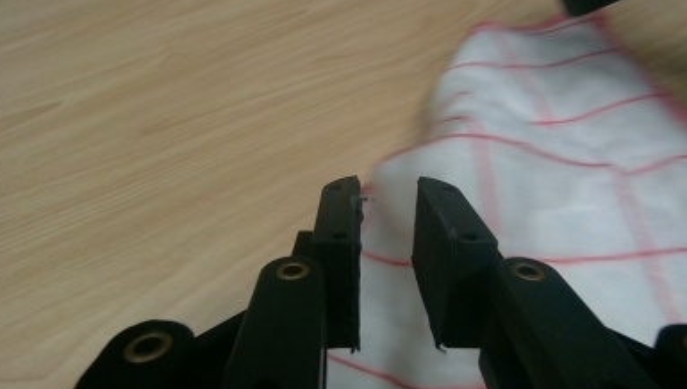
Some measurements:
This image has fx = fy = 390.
Looking at this photo, what's the depth of the point at (243, 277)?
0.172 meters
depth check: the point at (543, 220) beyond the point at (259, 124)? Answer yes or no.
no
Find the distance between the cloth located at (552, 163) and the camera.
0.207 meters
Estimate the true distance between the point at (243, 277) and the cloth located at (552, 163).
0.170 meters
What's the depth to the point at (459, 207)?
0.086 meters
how far apart the point at (225, 225) and the point at (459, 207)
0.131 meters
How far are the point at (259, 124) and the point at (420, 106) from each other?
0.096 meters
What distance is the point at (225, 225) from the camera at?
0.187 meters
